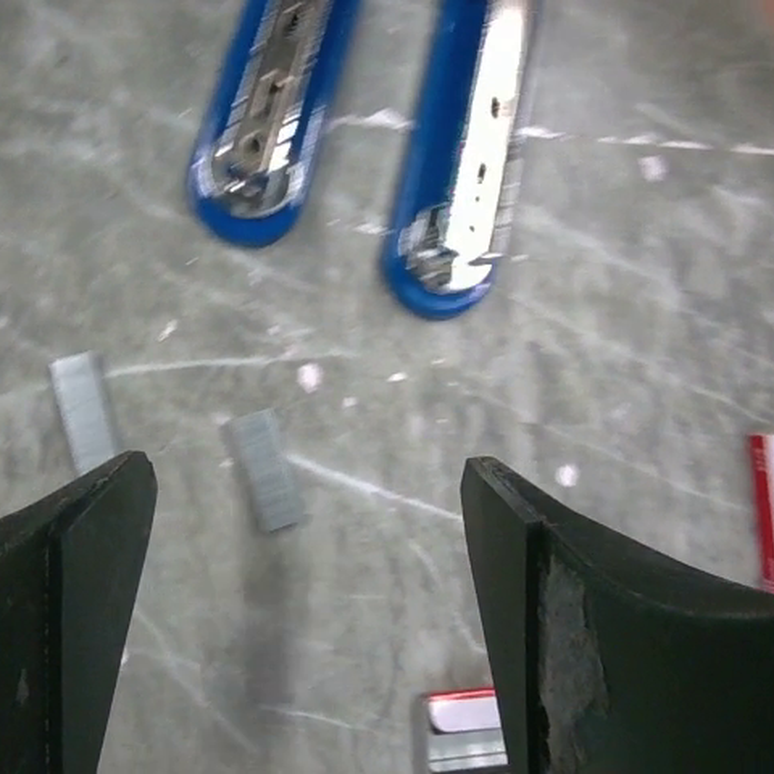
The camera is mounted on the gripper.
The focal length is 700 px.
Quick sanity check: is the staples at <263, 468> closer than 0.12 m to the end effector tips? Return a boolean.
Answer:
true
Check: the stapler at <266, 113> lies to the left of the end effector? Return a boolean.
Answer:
true
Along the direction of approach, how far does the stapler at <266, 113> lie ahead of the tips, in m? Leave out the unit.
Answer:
0.102
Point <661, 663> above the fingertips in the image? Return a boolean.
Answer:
false
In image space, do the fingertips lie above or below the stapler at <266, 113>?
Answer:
below
